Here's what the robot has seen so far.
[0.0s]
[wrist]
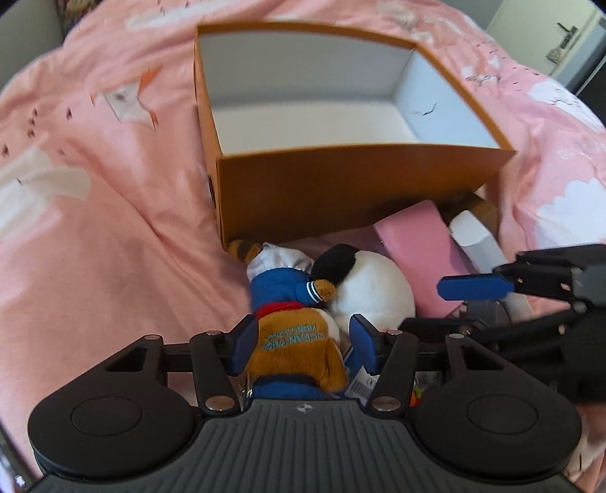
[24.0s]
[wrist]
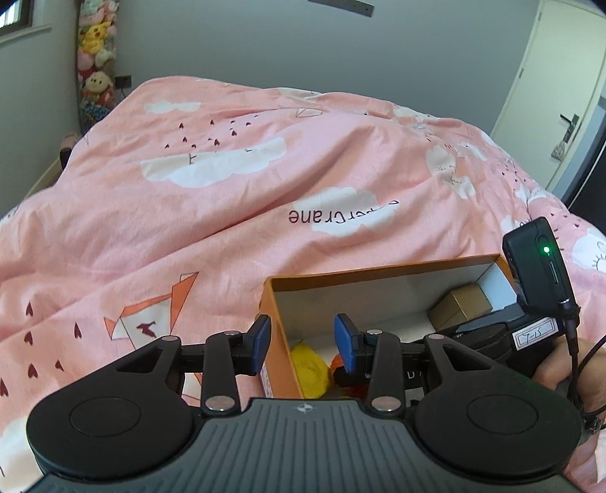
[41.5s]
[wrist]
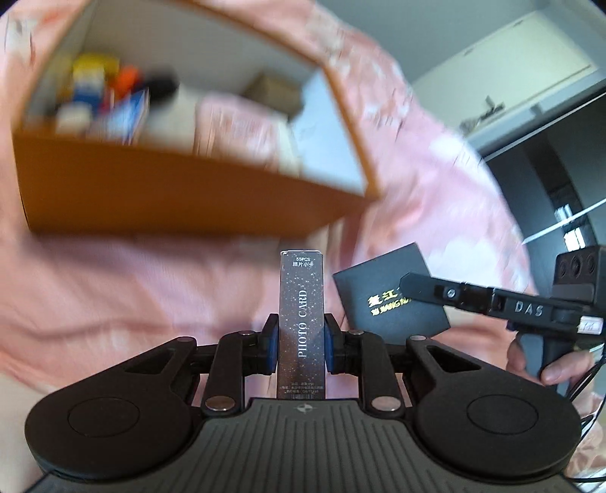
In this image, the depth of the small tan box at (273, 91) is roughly 29.8 cm.
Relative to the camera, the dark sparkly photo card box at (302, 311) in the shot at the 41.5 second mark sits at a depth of 13.6 cm.
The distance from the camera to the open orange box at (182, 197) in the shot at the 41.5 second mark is 15.9 cm.
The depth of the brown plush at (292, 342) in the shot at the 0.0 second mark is 14.3 cm.
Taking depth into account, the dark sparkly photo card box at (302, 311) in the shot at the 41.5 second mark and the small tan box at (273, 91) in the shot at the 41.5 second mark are 27.7 cm apart.
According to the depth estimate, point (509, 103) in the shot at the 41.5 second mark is 151.3 cm from the camera.
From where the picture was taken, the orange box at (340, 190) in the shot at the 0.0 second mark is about 19.4 cm away.
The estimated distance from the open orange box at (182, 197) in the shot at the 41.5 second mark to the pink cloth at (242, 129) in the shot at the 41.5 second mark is 11.5 cm.
